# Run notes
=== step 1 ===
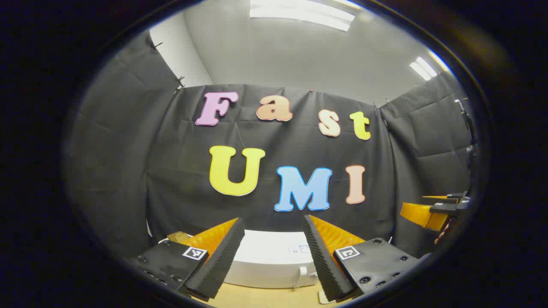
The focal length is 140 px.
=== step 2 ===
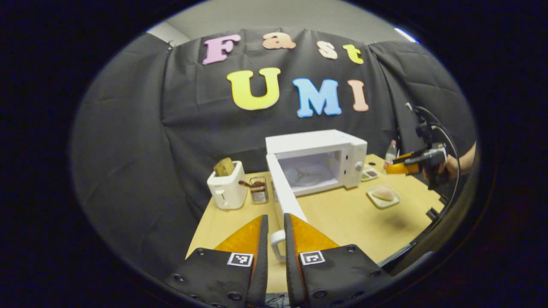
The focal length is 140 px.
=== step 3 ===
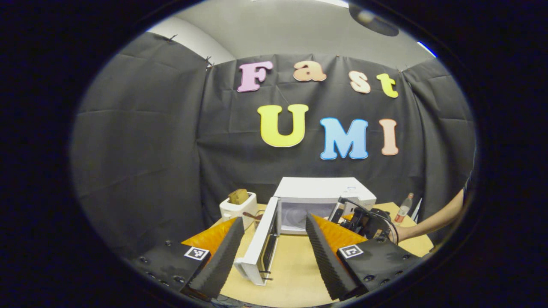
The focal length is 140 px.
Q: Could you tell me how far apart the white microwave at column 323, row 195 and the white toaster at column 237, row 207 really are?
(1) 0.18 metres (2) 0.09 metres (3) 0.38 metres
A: 3
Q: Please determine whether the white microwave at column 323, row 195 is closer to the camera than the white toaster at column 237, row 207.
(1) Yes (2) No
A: 1
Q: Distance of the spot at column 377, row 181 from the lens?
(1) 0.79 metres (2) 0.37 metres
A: 1
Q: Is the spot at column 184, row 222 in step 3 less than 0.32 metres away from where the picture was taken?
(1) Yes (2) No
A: 2
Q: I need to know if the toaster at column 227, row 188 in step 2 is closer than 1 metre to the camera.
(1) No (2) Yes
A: 2
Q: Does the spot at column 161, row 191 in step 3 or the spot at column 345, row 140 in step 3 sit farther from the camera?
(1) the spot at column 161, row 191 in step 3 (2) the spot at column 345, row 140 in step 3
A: 2
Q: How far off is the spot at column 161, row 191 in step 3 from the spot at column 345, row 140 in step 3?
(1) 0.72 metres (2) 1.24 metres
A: 2
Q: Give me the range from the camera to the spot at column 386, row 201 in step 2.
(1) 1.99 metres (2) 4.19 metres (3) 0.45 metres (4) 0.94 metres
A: 3
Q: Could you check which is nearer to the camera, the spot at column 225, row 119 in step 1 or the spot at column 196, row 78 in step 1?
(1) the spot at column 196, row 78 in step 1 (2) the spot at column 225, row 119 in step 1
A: 2
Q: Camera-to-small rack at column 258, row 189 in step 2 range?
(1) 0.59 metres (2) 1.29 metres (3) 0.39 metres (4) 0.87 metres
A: 1
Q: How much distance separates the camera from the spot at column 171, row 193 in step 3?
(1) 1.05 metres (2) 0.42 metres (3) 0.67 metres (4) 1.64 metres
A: 3
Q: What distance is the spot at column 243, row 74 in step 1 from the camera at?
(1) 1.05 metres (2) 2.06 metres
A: 2
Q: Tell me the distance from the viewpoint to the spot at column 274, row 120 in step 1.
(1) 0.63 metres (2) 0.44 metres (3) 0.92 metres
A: 3
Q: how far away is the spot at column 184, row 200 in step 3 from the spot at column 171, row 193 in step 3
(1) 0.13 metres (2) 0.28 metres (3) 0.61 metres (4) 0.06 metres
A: 1
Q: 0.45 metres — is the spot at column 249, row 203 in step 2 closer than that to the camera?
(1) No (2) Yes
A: 1
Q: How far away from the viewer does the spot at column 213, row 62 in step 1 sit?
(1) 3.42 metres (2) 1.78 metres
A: 2
